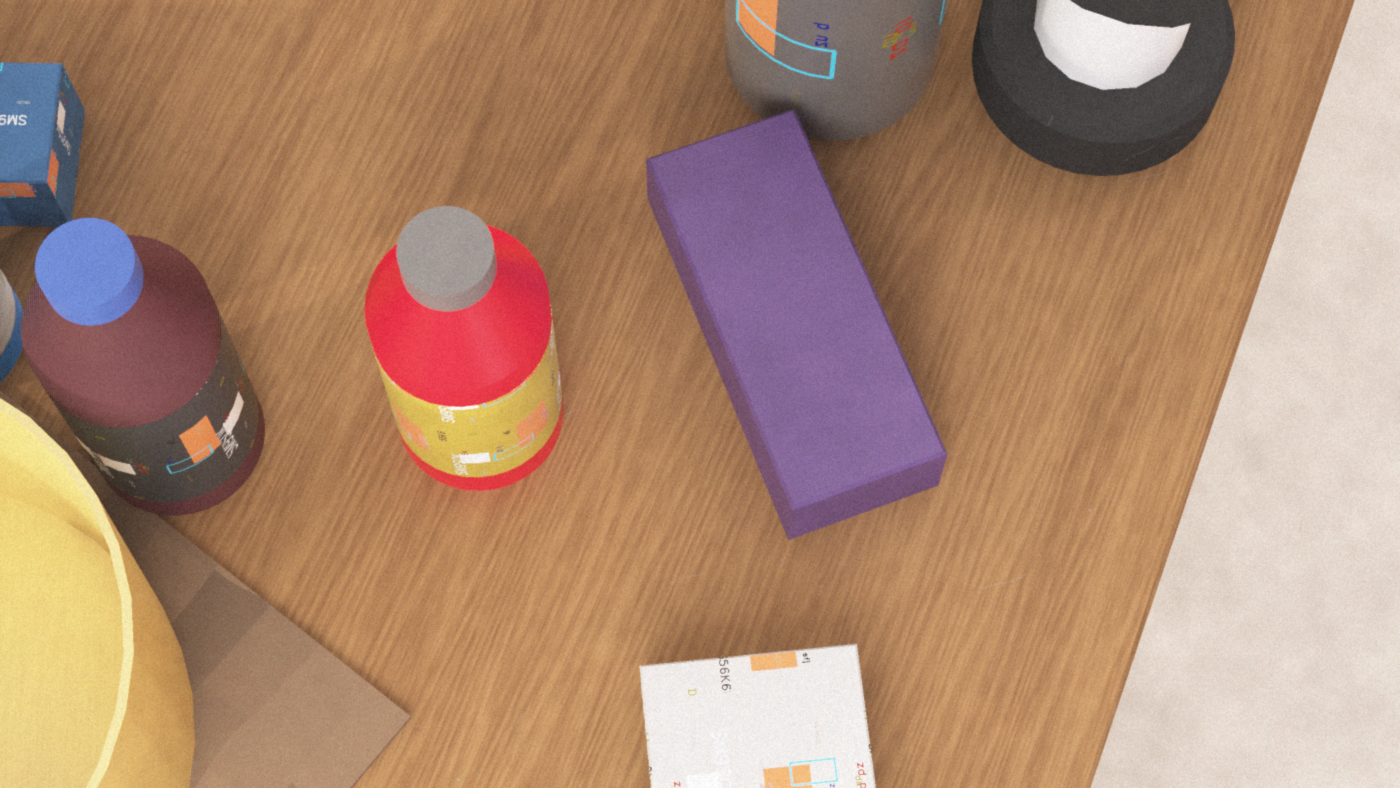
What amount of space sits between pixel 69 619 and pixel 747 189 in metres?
0.281

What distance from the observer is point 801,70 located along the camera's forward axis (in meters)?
0.881

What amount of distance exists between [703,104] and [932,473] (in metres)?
0.175

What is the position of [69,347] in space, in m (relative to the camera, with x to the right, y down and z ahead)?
(-0.195, -0.014, 0.765)

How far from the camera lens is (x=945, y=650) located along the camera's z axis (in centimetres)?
86.2

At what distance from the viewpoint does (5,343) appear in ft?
2.889

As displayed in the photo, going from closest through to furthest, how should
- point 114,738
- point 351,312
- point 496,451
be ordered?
point 114,738
point 496,451
point 351,312

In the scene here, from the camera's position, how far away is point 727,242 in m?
0.878

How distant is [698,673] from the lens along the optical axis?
0.829 metres

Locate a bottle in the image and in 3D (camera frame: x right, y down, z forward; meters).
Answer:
[141,367], at (-0.174, -0.008, 0.771)

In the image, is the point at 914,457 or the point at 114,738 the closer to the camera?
the point at 114,738

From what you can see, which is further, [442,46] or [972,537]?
[442,46]

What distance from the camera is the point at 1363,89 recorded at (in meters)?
1.696

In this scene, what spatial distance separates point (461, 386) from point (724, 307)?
120mm

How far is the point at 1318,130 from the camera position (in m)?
1.684

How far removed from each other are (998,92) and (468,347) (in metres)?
0.245

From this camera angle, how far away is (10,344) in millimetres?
885

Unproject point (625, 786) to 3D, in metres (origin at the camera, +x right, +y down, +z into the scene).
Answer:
(-0.025, 0.134, 0.844)
